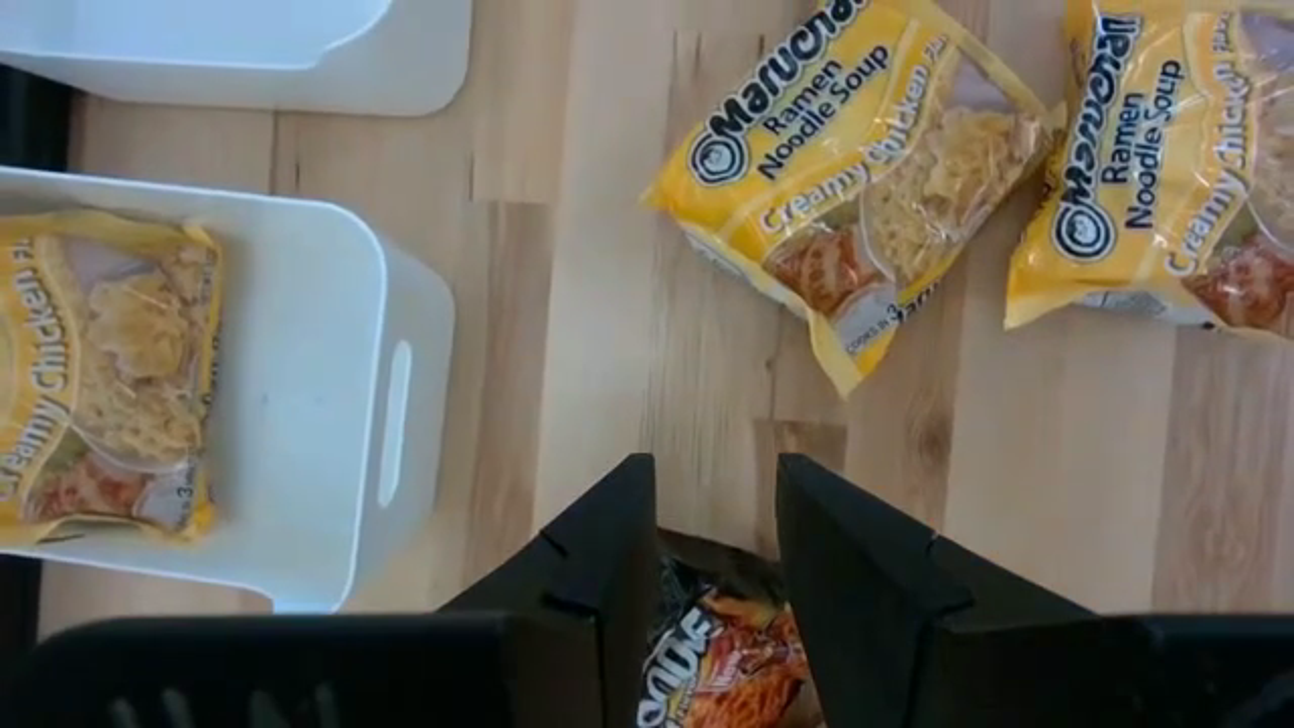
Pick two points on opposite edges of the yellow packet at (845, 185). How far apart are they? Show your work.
True size ≈ 12.8 cm
Edges: (750, 281), (983, 48)
Size in the image = √((983 − 750)² + (281 − 48)²) = 330 px
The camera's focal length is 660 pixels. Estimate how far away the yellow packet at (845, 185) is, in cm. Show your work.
Depth = focal length × true size / size in the image = 660 × 12.8 / 330 = 25.6 cm
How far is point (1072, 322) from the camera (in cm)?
27.0
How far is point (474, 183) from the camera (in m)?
0.286
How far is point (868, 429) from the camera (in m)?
0.276
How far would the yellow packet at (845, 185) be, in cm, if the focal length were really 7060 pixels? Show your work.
Depth = focal length × true size / size in the image = 7060 × 12.8 / 330 = 273.8 cm
